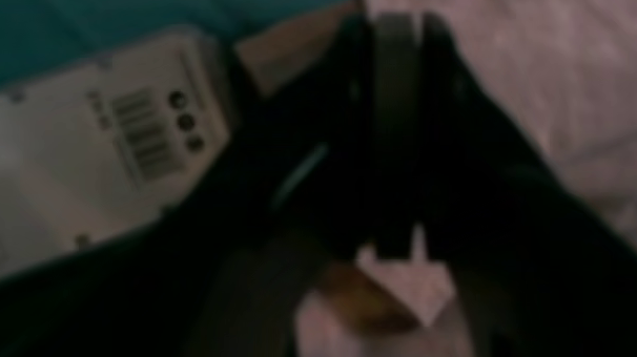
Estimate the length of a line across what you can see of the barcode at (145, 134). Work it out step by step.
Actual size ≈ 2.4 cm
Edge pixels: (129, 94), (162, 176)
Size in the image = √((162 − 129)² + (176 − 94)²) = 88 px
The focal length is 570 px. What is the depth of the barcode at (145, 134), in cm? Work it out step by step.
Distance = focal length × actual size / size in the image = 570 × 2.4 / 88 = 15.5 cm
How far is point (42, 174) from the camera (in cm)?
14.9
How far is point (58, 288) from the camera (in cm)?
16.7
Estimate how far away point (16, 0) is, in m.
0.159
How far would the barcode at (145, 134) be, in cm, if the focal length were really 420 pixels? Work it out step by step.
Distance = focal length × actual size / size in the image = 420 × 2.4 / 88 = 11.5 cm
